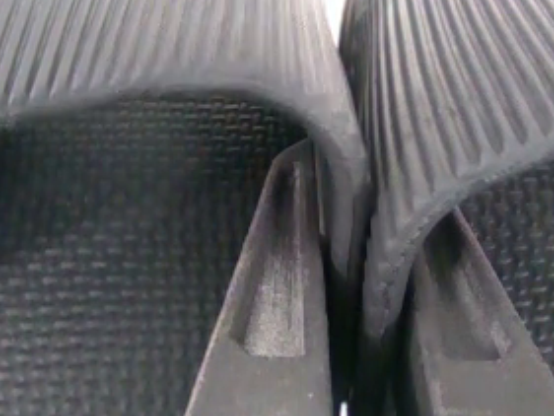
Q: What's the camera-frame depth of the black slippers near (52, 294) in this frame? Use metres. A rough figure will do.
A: Close to 0.11 m.
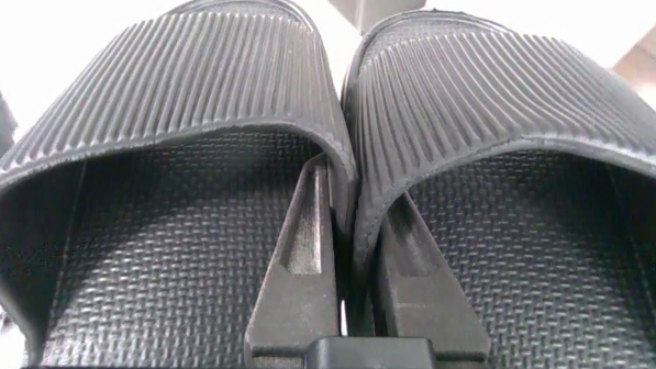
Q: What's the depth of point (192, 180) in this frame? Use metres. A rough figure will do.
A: Close to 0.11 m.
